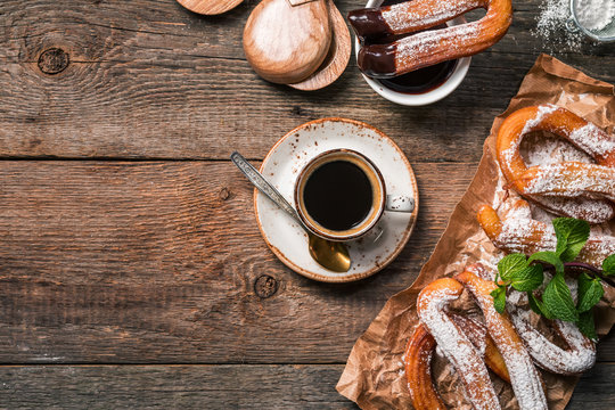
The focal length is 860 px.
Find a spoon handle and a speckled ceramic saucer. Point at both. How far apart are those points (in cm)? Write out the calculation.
Spoon handle: at (262, 183), depth ~ 76.9 cm
Speckled ceramic saucer: at (285, 183), depth ~ 78.3 cm
Difference across the image ~ 2.0 cm
Depth difference = 78.3 - 76.9 = 1.4 cm
Distance = sqrt(difference across the image**2 + depth difference**2) = sqrt(2.0**2 + 1.4**2) = 2.4 cm
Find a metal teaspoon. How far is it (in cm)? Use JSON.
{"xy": [316, 243], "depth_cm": 77.4}
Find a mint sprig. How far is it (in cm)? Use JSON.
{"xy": [557, 285], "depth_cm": 73.8}
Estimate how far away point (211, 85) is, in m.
0.807
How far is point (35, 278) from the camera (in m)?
0.798
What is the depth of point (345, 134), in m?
0.781
